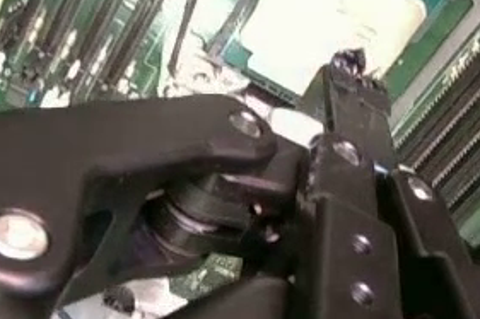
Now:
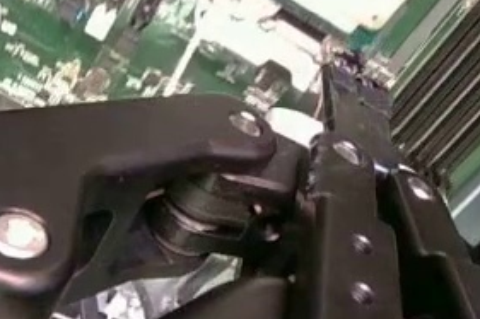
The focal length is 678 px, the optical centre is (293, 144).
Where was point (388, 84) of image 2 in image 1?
hidden
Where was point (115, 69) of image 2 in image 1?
hidden
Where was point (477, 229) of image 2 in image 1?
hidden
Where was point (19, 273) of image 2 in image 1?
on the gripper
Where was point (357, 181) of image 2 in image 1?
on the gripper
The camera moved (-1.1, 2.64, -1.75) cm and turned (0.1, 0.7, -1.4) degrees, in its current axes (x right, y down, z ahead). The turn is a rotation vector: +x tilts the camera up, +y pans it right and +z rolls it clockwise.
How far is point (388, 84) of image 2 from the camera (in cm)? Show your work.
Match in image 1: hidden, so can't triangulate
Estimated depth ≈ 24.1 cm
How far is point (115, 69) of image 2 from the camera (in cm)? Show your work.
Match in image 1: hidden, so can't triangulate
Estimated depth ≈ 24.1 cm
